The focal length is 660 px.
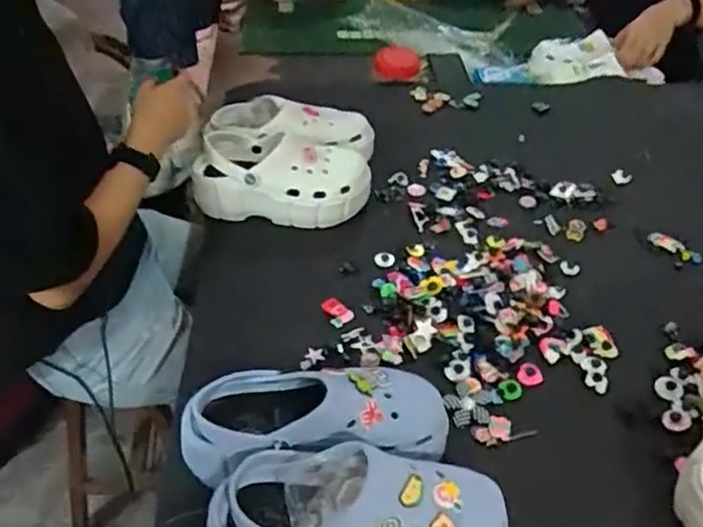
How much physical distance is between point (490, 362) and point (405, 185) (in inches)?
13.14

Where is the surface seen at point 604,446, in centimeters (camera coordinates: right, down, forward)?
(25.5, 18.5, 68.7)

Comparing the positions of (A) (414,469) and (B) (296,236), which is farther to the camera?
(B) (296,236)

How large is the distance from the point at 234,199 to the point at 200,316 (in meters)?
0.234

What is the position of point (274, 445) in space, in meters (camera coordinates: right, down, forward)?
(-0.068, 0.160, 0.581)

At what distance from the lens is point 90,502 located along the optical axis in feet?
4.350

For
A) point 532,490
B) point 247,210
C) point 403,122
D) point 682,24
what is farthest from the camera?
point 682,24

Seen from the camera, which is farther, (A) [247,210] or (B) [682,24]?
(B) [682,24]

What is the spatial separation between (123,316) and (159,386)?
11.8cm

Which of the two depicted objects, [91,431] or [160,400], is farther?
[91,431]

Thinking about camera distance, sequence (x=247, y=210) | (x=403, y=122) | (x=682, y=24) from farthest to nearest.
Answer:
(x=682, y=24) → (x=403, y=122) → (x=247, y=210)

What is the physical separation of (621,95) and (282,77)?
0.659 meters

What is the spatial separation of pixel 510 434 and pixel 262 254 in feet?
1.438

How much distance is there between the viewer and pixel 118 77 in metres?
1.670

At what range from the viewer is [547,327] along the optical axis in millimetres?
800

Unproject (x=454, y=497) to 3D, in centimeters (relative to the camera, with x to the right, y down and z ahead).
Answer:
(8.4, 19.3, 55.1)

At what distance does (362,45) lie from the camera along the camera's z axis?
1559 mm

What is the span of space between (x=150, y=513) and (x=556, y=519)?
991 millimetres

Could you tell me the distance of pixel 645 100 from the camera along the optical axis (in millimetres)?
1171

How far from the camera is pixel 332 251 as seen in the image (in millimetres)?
934

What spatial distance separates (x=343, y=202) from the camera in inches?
35.04

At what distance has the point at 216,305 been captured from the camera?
102.9 centimetres

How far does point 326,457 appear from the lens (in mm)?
558
